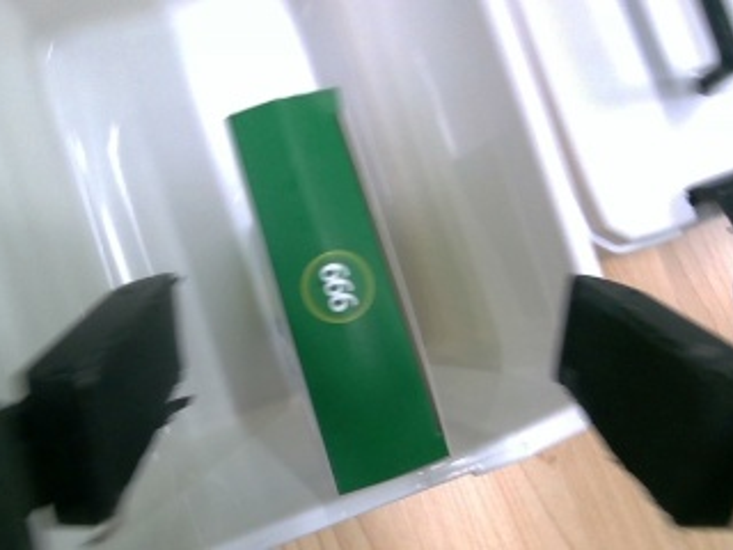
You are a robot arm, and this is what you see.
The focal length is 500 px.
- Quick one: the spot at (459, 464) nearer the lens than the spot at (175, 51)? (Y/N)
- Y
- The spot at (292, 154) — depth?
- about 11.7 cm
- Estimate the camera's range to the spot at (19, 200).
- about 20.8 cm
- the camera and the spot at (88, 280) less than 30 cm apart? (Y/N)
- Y
